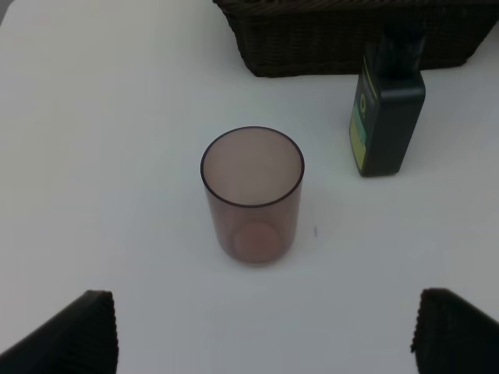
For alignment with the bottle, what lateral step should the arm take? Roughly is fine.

97 mm to the right, approximately.

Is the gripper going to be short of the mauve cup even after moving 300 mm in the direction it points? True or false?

False

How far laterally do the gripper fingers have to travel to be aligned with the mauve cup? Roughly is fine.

Around 3 mm to the left.

